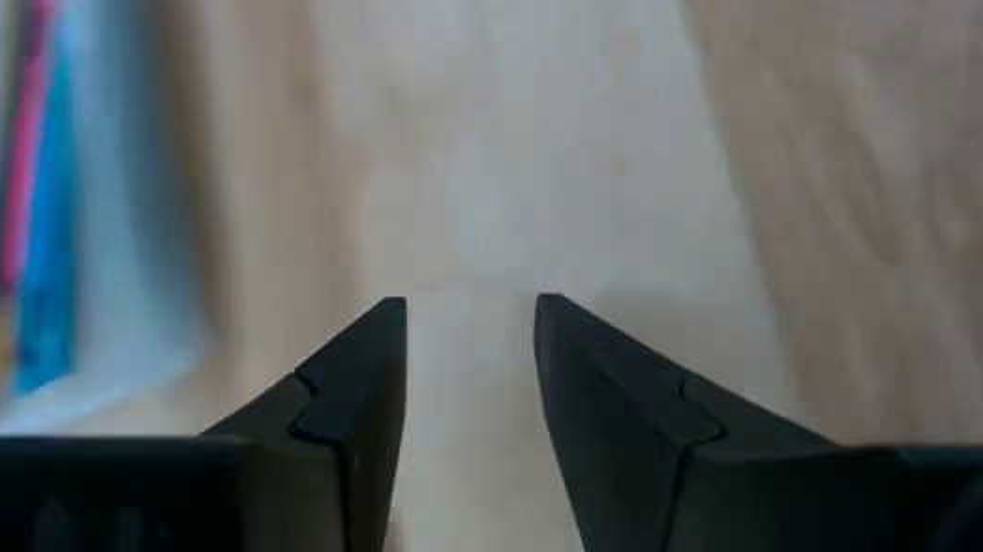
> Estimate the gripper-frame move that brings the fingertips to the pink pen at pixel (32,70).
Left: 15.2 cm; up: 3.2 cm; forward: 12.9 cm
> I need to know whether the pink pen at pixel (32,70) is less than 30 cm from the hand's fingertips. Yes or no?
Yes
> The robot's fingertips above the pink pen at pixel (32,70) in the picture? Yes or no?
No
